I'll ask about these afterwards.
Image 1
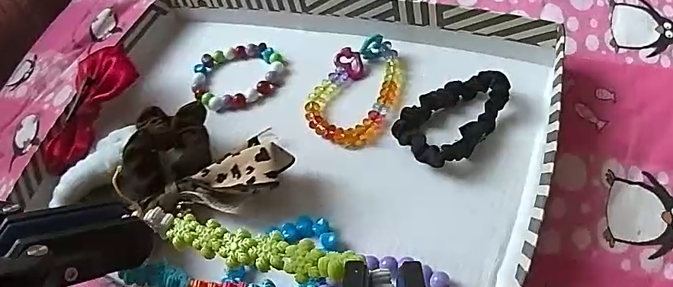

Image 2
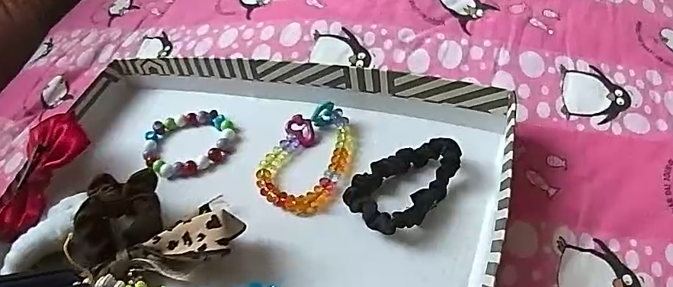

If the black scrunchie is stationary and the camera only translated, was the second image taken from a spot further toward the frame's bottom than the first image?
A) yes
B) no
B
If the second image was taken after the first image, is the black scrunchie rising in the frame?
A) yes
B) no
B
